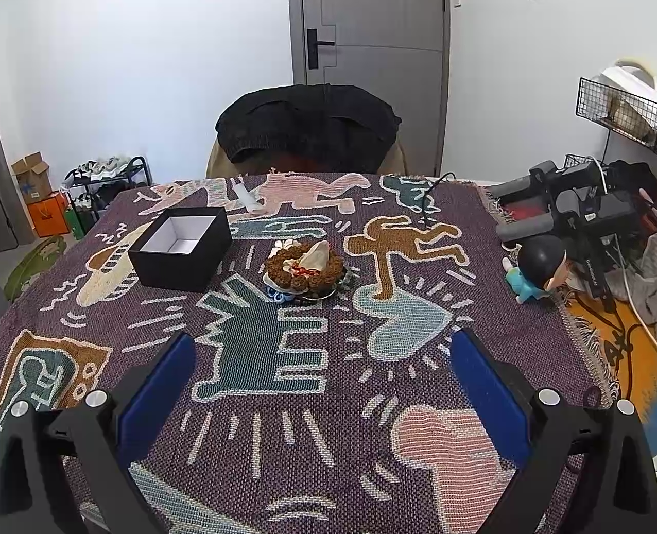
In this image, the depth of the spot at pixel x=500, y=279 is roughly 38.2 cm.
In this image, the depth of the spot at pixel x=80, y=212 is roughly 175.6 cm.
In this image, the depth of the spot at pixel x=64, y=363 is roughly 26.7 cm.
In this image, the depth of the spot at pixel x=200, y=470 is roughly 20.7 cm.
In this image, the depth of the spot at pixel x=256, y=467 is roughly 21.5 cm.
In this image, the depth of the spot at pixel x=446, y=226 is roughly 48.2 cm.
